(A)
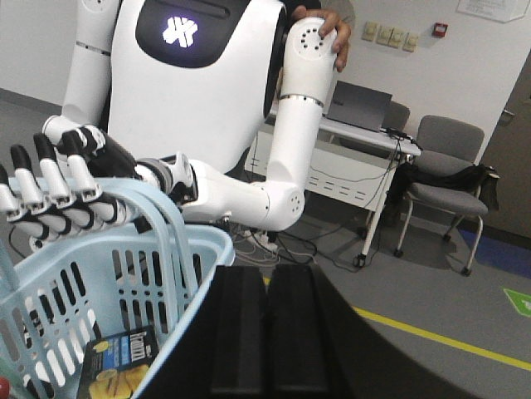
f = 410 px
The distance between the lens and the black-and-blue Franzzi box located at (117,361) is 49 centimetres.
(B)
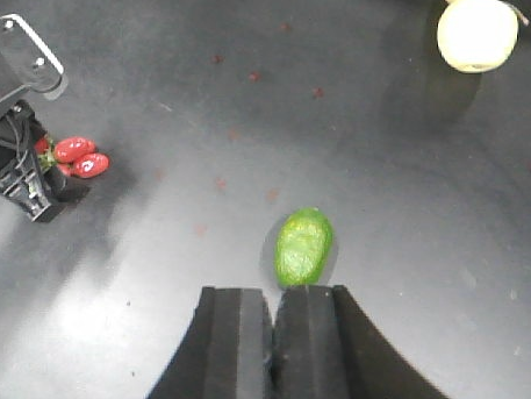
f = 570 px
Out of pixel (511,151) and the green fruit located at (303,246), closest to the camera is the green fruit located at (303,246).
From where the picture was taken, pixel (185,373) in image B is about 9 centimetres away.
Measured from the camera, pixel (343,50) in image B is 67 centimetres away.
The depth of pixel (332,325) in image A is 9 centimetres.
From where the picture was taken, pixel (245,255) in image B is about 58 centimetres away.
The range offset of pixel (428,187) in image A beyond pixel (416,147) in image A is 52 centimetres.
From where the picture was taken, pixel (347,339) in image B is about 9 centimetres away.
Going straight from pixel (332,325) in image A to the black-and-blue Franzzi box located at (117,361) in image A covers 47 centimetres.
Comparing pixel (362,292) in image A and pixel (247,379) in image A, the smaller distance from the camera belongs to pixel (247,379) in image A.
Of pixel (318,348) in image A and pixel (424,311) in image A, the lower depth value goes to pixel (318,348) in image A.
